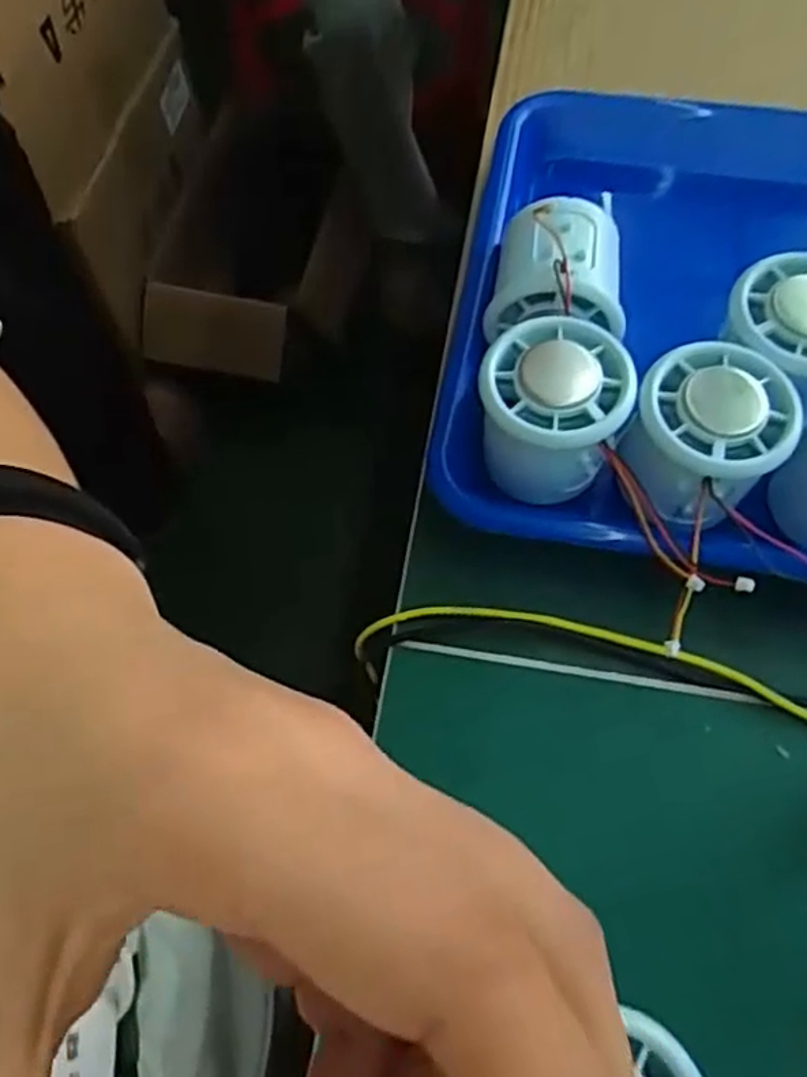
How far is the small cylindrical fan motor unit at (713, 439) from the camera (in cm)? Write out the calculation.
Edge pixels: (648, 499), (783, 373)
Actual span ~ 7.0 cm
Span in the image = sqrt((783 - 648)**2 + (499 - 373)**2) = 185 px
Focal length ~ 830 px
Distance = focal length * actual span / span in the image = 830 * 7.0 / 185 = 31.4 cm
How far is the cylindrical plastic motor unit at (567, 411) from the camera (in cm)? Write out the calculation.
Edge pixels: (554, 316), (554, 505)
Actual span ~ 7.4 cm
Span in the image = 505 - 316 = 189 px
Distance = focal length * actual span / span in the image = 830 * 7.4 / 189 = 32.5 cm
